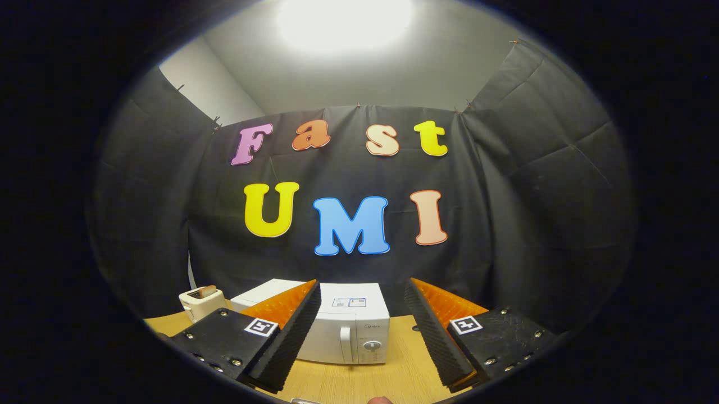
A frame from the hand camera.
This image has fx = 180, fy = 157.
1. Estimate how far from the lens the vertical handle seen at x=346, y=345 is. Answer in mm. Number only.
290
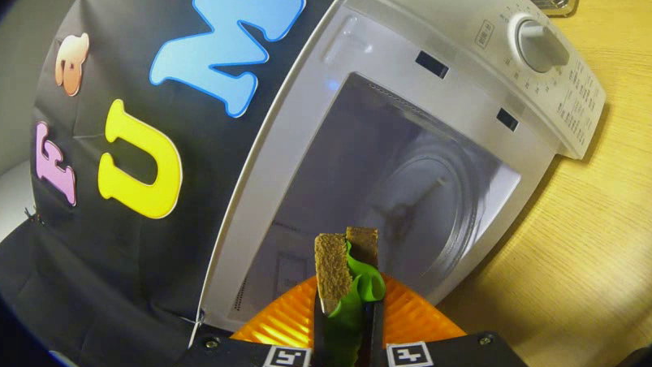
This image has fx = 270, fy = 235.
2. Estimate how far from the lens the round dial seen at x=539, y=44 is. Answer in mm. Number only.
95
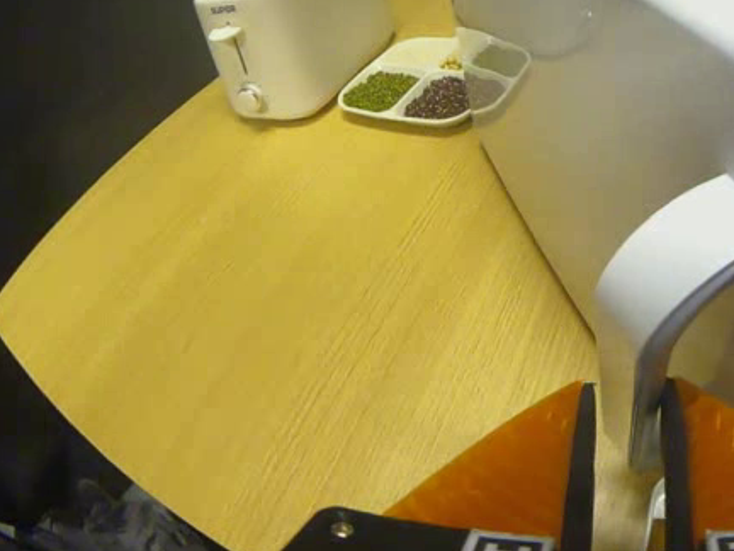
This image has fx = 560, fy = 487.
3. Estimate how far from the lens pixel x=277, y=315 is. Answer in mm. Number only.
406
